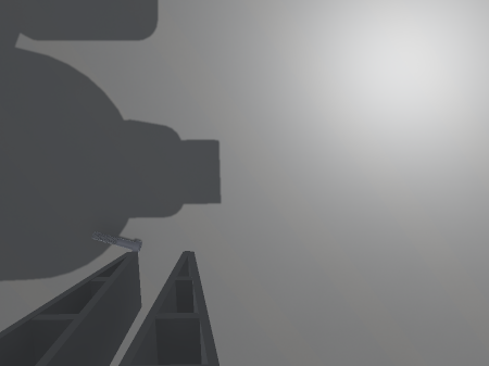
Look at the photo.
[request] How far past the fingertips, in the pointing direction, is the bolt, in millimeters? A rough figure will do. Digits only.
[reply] 65
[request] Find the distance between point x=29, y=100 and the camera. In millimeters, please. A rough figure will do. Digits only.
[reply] 161
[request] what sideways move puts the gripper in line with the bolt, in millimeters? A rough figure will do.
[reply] left 36
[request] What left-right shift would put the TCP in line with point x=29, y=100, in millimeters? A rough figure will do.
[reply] left 66
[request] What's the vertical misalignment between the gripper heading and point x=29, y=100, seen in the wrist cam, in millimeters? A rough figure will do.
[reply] up 34
